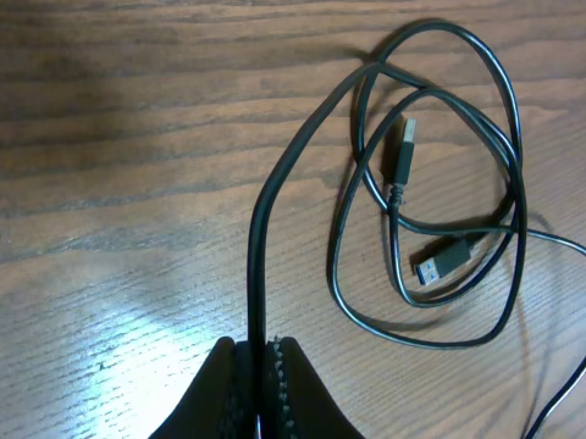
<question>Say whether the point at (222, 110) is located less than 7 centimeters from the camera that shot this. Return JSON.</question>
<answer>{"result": false}</answer>
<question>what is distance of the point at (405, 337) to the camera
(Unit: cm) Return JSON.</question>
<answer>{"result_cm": 22.3}</answer>
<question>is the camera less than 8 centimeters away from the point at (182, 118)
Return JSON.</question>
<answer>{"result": false}</answer>
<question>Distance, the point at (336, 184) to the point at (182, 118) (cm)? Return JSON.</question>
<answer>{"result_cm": 8.0}</answer>
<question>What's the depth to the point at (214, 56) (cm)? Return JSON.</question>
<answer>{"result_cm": 15.9}</answer>
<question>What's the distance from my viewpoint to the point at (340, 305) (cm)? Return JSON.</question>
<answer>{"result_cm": 20.1}</answer>
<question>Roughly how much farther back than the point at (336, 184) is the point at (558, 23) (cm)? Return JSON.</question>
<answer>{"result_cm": 8.0}</answer>
